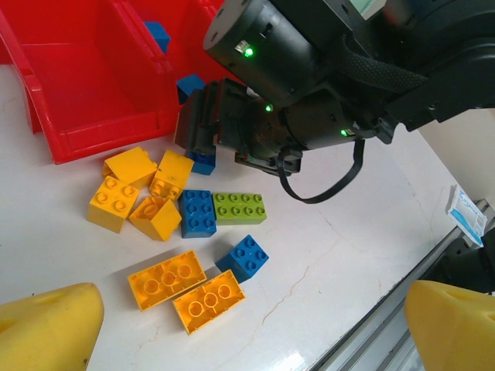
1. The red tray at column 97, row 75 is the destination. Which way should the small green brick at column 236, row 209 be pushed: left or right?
Left
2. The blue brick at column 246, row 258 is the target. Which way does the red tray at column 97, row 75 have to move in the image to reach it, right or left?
Right
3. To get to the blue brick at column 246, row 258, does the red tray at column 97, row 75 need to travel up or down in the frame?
Down
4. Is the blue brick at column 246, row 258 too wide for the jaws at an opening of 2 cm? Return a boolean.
True
